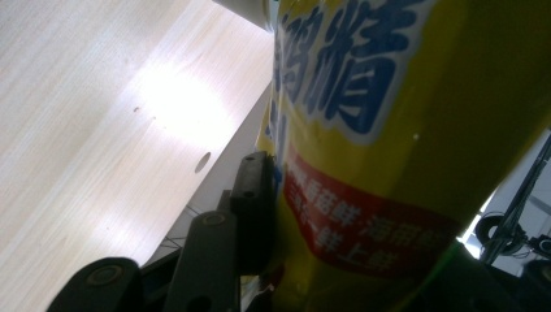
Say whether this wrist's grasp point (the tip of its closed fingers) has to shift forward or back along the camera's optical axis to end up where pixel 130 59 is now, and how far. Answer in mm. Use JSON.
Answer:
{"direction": "forward", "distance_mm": 101}

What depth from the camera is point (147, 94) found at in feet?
0.849

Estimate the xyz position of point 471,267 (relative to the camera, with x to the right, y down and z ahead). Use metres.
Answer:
(0.043, 0.024, 0.061)

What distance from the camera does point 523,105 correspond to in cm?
4.1

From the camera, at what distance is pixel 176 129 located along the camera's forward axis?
358 mm

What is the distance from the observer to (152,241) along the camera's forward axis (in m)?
0.559

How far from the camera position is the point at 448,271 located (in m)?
0.060

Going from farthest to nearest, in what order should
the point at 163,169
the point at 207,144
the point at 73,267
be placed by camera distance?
1. the point at 207,144
2. the point at 163,169
3. the point at 73,267

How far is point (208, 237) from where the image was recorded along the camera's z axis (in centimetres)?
6.8

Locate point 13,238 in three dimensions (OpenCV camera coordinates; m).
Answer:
(-0.196, 0.061, 0.211)

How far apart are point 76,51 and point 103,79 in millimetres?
34

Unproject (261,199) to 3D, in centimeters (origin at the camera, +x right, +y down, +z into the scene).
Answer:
(-0.4, 1.3, 8.3)

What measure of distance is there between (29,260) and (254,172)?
268mm

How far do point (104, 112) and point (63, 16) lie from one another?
0.276ft

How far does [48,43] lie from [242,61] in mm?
303

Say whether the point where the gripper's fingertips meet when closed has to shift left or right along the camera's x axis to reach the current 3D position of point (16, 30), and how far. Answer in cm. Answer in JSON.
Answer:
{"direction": "left", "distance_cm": 13.2}

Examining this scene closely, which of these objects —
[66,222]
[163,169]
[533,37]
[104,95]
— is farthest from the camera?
[163,169]

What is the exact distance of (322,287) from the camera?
59mm

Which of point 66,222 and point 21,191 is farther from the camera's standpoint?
point 66,222

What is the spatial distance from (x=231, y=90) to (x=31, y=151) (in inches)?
12.51

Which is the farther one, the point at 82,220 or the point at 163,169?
the point at 163,169

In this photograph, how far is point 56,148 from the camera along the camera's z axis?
0.648 feet

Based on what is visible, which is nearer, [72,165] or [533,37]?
[533,37]

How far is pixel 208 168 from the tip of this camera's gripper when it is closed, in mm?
534

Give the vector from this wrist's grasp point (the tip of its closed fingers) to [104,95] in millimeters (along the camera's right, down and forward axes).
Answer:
(-136, -54, 98)

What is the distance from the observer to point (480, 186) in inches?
1.85

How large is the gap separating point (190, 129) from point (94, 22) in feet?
0.787
